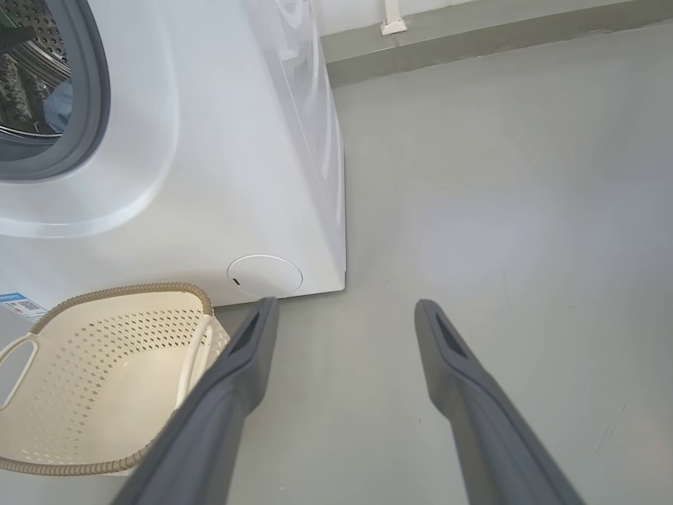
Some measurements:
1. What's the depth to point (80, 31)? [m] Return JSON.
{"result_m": 0.266}
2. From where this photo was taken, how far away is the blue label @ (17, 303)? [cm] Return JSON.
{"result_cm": 54.3}
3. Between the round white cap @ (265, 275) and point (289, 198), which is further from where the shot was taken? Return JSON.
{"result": "round white cap @ (265, 275)"}
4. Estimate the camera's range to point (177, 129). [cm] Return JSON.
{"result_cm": 31.5}
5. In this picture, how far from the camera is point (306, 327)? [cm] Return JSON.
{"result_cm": 50.9}
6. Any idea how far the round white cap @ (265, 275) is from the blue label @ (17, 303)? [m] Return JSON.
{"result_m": 0.429}
